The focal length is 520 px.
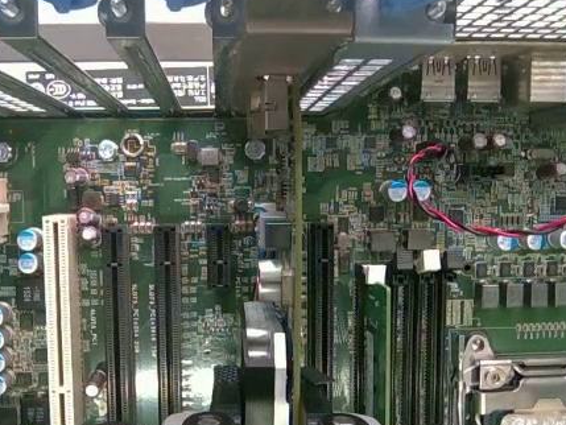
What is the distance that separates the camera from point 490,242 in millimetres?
221

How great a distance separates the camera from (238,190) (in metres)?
0.21

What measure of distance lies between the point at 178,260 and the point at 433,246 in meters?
0.10

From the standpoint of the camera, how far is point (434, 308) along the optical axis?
21.7 centimetres

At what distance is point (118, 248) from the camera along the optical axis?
0.20m

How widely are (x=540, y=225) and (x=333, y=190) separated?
89 mm

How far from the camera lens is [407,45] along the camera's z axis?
10.5cm

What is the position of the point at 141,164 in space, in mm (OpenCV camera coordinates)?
(-56, -19, 204)

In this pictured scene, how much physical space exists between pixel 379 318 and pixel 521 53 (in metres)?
0.11

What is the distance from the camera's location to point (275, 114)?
13.4 cm

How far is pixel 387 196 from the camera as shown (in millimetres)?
212

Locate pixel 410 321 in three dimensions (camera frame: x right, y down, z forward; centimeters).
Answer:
(5.2, 4.5, 21.7)

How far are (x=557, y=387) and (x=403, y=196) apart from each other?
0.346 feet

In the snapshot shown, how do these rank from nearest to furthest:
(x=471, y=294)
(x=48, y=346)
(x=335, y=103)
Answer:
(x=335, y=103), (x=48, y=346), (x=471, y=294)

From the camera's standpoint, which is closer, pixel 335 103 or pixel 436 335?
pixel 335 103

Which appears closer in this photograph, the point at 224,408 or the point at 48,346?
the point at 224,408

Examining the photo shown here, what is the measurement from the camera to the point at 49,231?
0.621 feet

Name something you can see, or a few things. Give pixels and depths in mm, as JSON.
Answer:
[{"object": "gpu", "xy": [265, 351], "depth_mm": 129}, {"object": "green motherboard", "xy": [177, 180], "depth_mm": 206}, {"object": "processor socket", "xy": [541, 412], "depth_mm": 223}]
